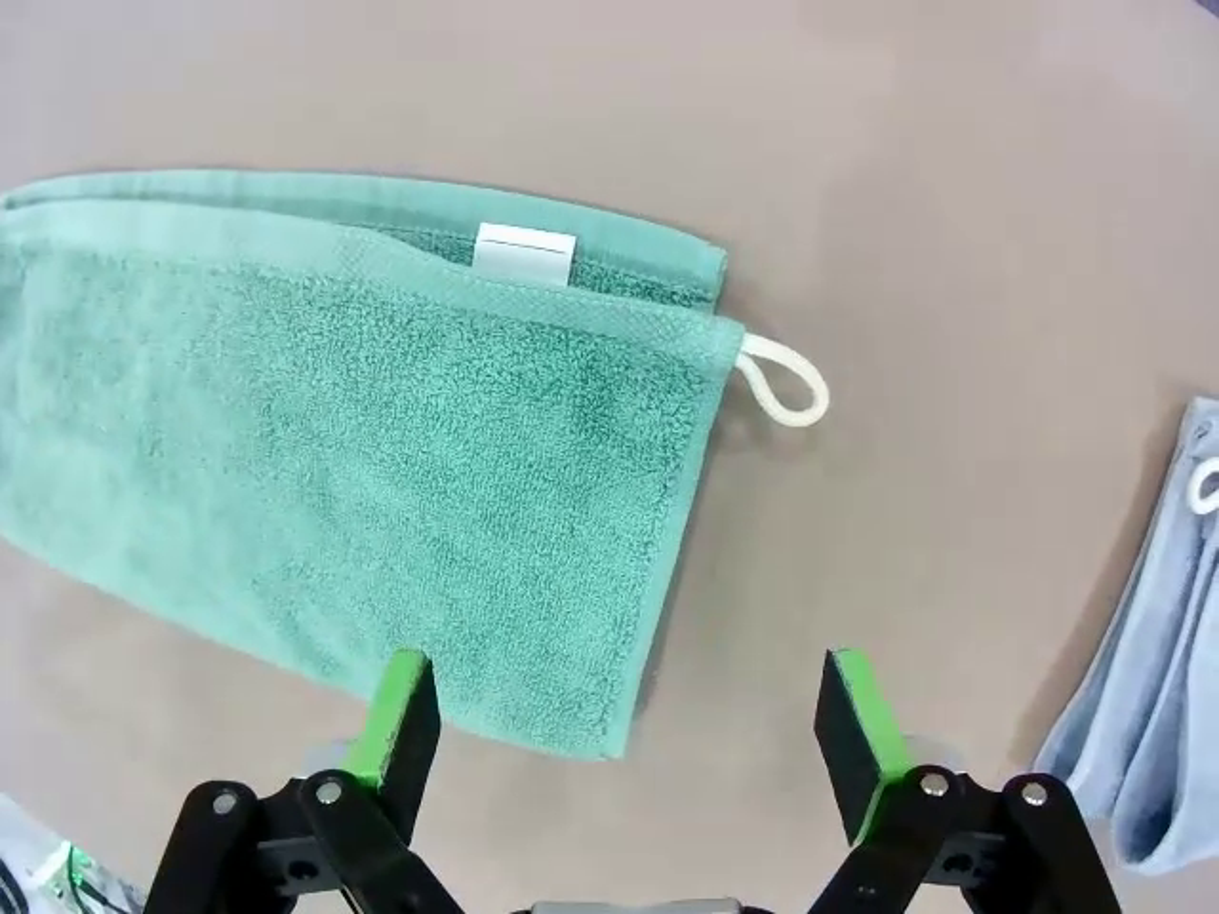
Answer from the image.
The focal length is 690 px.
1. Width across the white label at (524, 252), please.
16 millimeters.
